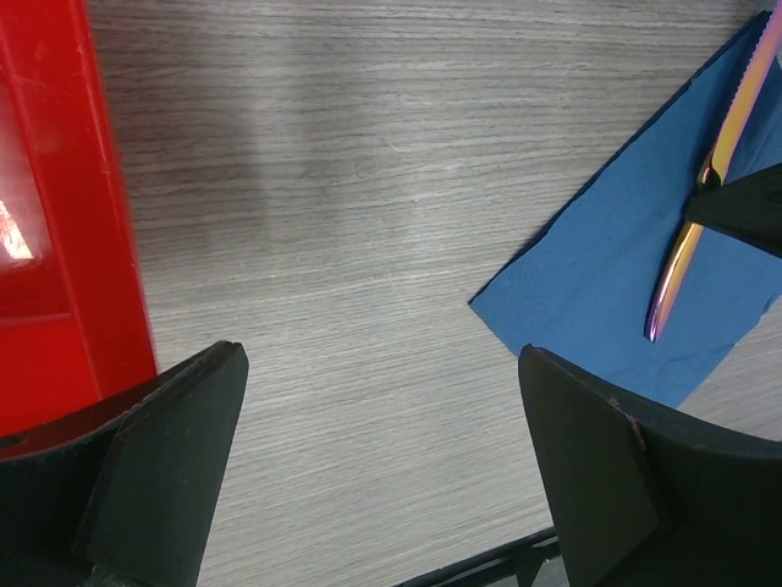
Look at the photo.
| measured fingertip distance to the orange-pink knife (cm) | 22 |
